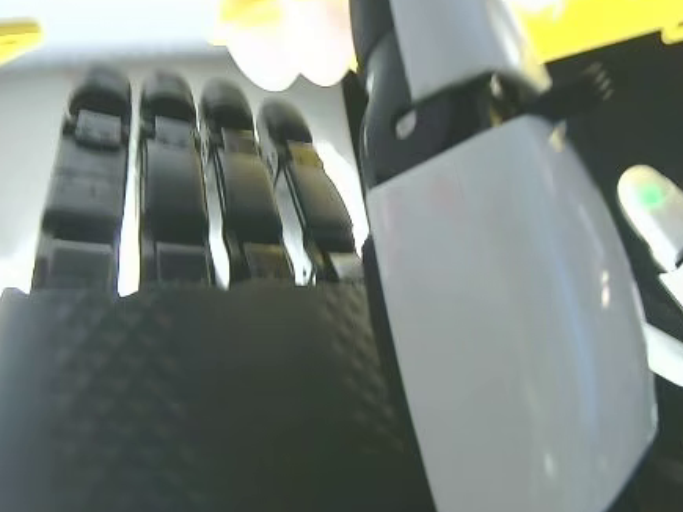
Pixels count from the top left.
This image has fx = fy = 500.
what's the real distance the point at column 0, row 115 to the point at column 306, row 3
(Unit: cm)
approx. 25.0 centimeters
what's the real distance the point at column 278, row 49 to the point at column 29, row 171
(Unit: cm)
approx. 21.1 centimeters
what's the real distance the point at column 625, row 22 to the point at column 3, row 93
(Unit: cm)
approx. 40.6 centimeters
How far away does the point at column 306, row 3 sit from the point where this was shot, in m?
approx. 0.229 meters
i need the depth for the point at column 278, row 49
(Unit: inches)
approx. 10.3 inches
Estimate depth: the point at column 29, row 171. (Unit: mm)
approx. 348 millimeters
